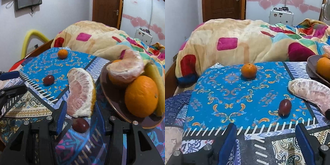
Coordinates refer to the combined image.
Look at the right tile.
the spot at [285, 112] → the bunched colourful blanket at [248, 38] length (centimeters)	43
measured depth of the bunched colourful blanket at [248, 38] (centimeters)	50
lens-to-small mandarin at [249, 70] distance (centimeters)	23
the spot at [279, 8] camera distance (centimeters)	146
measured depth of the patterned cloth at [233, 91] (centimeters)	21
